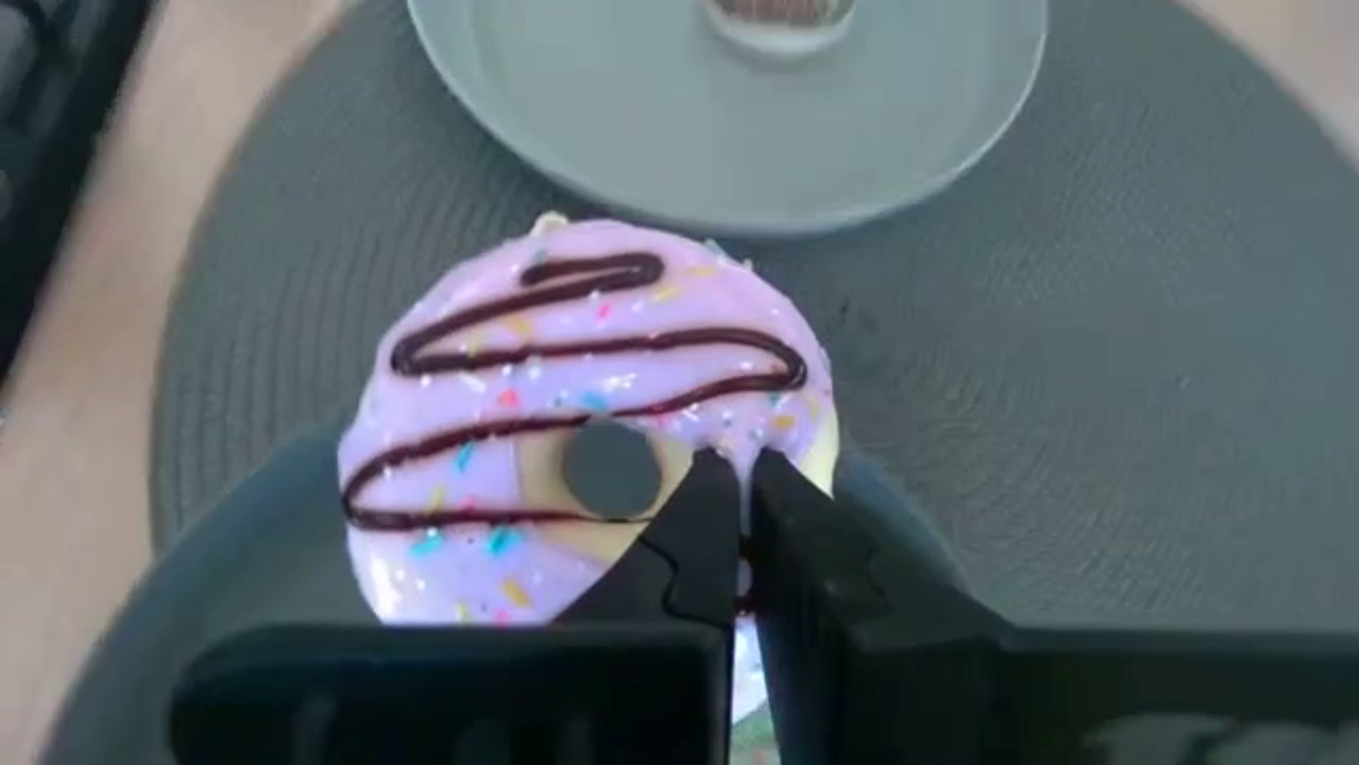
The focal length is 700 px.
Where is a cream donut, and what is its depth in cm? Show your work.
Location: (601, 321)
Edge pixels: (349, 513), (793, 306)
Size in the image = sqrt((793 - 349)**2 + (513 - 306)**2) = 490 px
Real size ~ 7.9 cm
Distance from the camera = focal length * real size / size in the image = 700 * 7.9 / 490 = 11.3 cm
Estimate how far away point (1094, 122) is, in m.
0.225
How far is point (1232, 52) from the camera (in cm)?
24.3
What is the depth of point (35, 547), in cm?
15.5
